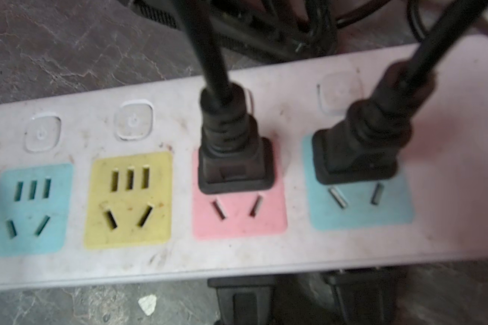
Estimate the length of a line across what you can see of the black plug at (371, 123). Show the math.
Real span ≈ 1.8 cm
Edges: (353, 103), (397, 153)
Span in pixels = √((397 - 353)² + (153 - 103)²) = 67 px
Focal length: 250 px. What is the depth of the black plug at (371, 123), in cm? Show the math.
Distance = focal length · real span / span in pixels = 250 · 1.8 / 67 = 6.7 cm
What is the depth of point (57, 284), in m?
0.090
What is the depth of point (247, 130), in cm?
7.1
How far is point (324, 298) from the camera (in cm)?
10.8
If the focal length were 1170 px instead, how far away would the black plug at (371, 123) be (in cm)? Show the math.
Distance = focal length · real span / span in pixels = 1170 · 1.8 / 67 = 31.4 cm
